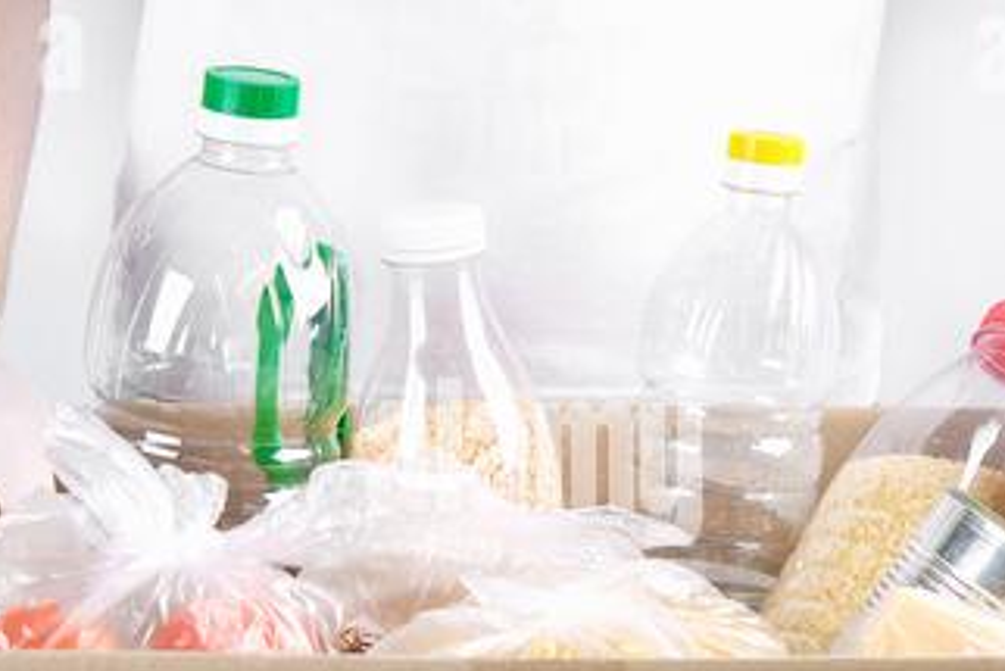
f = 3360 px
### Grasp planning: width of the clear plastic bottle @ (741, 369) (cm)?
approximately 7.6 cm

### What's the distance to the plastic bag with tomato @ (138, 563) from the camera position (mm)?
approximately 1087 mm

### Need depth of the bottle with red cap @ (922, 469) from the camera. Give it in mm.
approximately 1210 mm

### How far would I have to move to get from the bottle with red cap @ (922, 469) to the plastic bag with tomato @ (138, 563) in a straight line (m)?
approximately 0.296 m

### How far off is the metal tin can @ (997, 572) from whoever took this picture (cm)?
approximately 109.5 cm

